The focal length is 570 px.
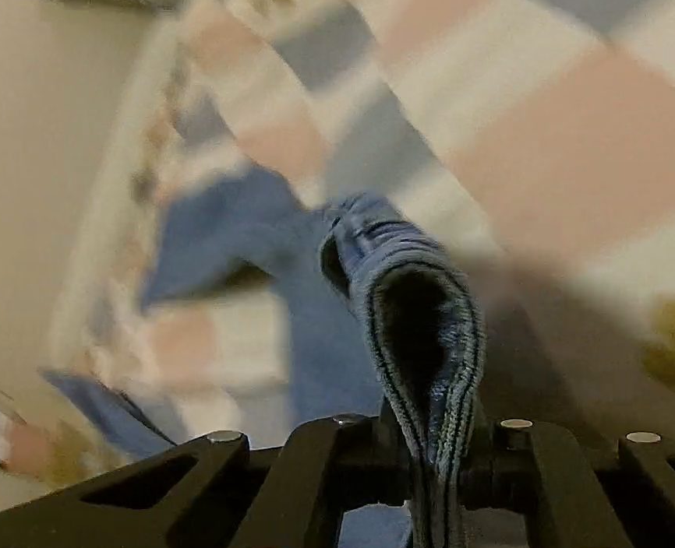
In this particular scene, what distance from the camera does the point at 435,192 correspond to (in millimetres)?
357

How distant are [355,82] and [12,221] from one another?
119.2 cm

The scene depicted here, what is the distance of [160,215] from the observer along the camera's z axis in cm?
86.8

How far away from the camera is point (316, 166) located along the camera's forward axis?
0.562 metres

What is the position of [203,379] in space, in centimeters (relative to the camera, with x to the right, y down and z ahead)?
(-15.7, 12.1, 65.5)

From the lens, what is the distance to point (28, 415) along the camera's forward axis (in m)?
1.412

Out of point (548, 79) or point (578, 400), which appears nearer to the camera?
point (578, 400)

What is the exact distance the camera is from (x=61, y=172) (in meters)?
1.373

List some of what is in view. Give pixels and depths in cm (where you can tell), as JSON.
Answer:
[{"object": "jeans", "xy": [423, 313]}, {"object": "quilt", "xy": [634, 126], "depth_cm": 20.9}]

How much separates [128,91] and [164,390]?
0.878 metres

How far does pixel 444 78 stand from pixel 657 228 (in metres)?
0.235

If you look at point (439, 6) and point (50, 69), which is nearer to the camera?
point (439, 6)

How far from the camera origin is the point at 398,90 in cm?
44.4

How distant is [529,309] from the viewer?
0.797 ft

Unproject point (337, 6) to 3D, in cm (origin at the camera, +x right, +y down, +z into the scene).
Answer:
(-0.8, -34.0, 68.7)

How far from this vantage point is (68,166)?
1.379 metres

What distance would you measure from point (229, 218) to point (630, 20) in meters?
0.520

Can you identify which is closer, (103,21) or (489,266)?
(489,266)
